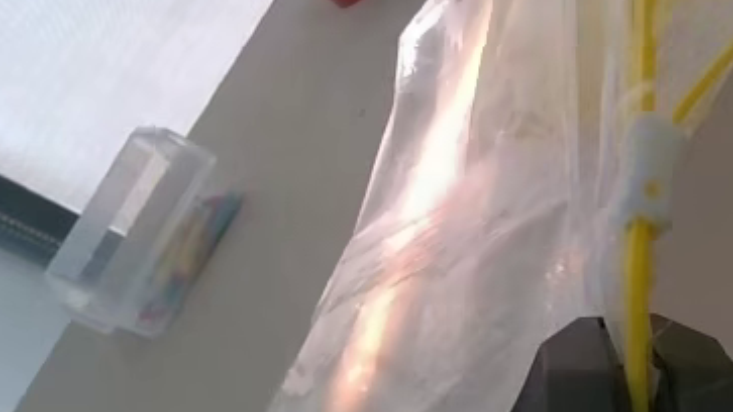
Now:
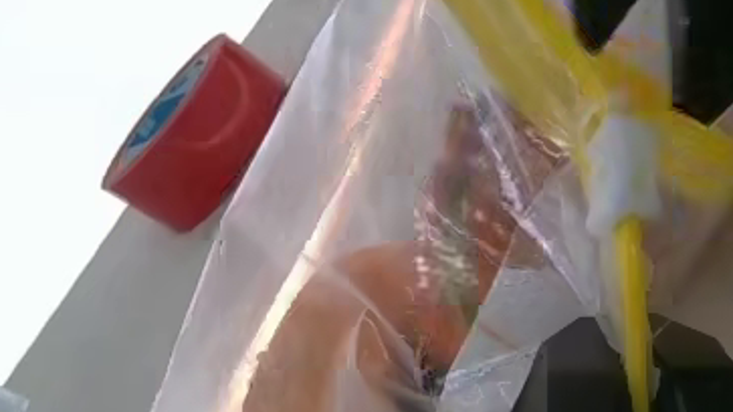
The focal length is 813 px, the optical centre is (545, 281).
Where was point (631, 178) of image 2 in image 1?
moved
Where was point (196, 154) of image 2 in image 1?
out of view
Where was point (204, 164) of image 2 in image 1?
out of view
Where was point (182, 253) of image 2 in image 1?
[348, 28]
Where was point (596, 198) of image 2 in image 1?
moved
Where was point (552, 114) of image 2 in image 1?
moved
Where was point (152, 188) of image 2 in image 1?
out of view
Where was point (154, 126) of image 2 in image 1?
out of view
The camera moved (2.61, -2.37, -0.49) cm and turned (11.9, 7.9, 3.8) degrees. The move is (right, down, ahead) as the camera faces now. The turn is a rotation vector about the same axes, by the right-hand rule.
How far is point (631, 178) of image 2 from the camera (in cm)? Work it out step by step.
Match in image 1: it moved, so can't triangulate
Estimated depth ≈ 9.3 cm
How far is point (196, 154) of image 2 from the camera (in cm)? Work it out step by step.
Match in image 1: out of view, so can't triangulate
Estimated depth ≈ 43.1 cm
